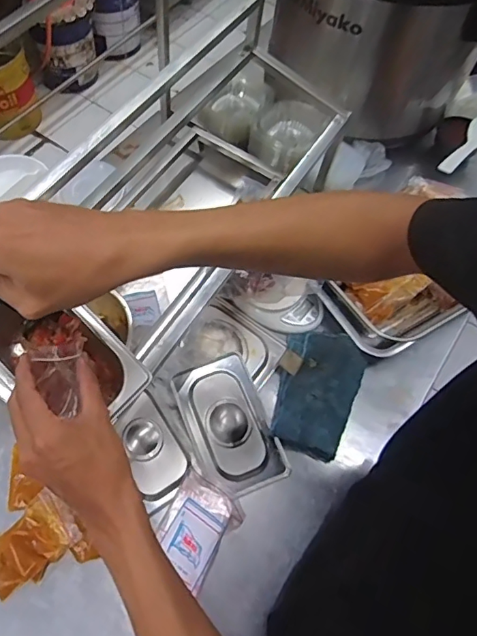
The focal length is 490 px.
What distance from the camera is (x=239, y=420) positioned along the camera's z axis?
27.68 inches

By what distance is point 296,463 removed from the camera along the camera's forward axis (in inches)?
27.93

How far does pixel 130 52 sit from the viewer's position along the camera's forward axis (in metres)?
2.251

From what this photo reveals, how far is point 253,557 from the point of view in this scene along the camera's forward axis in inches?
25.70

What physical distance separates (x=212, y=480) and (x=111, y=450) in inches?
11.55

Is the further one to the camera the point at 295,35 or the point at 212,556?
the point at 295,35

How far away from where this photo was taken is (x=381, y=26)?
0.727 m

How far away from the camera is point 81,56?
2.038m

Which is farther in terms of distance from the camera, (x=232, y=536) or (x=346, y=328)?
(x=346, y=328)

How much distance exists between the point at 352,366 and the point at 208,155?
47.5cm

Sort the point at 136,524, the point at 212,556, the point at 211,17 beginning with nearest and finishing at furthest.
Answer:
1. the point at 136,524
2. the point at 212,556
3. the point at 211,17

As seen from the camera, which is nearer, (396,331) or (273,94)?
(396,331)

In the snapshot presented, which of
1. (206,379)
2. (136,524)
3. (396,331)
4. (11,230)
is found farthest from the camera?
(396,331)

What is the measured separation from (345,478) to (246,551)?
0.167 meters

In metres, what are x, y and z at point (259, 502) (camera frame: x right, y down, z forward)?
(0.020, 0.232, 0.673)

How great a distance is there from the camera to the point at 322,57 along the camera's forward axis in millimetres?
799

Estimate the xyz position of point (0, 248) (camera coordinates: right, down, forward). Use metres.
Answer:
(-0.146, -0.043, 0.275)

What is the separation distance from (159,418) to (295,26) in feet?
2.185

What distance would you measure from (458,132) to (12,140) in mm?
1777

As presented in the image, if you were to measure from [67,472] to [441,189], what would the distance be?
0.743 meters

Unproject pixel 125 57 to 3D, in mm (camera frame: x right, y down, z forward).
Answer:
(-570, -1304, 2249)

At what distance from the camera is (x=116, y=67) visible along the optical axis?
2249 millimetres

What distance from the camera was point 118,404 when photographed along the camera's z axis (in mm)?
476
